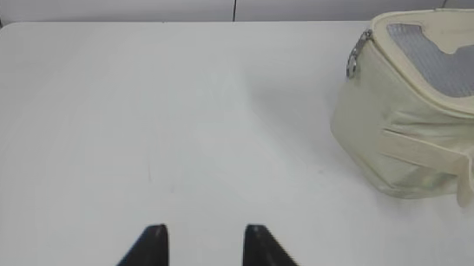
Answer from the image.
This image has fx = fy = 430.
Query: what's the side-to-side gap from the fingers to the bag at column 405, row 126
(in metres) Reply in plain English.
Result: 0.190 meters right, approximately.
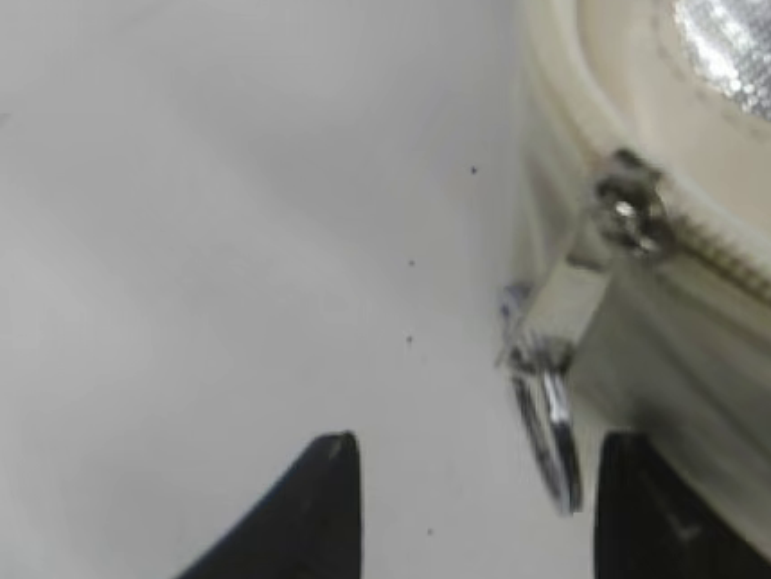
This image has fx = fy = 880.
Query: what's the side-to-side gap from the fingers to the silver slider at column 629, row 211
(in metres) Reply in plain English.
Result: 0.015 meters right, approximately.
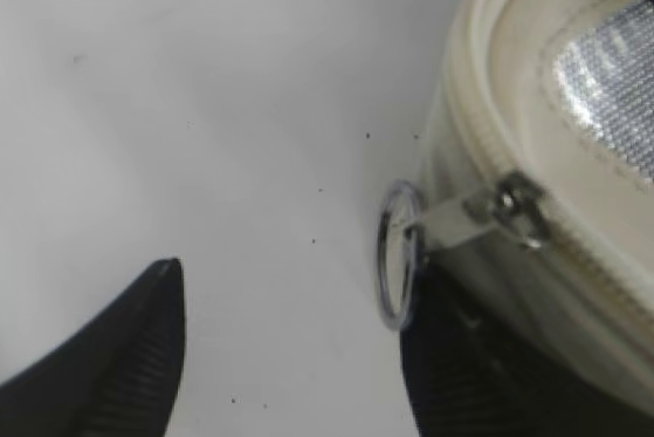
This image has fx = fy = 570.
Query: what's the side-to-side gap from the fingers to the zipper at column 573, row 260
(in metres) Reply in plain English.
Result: 0.041 meters right, approximately.
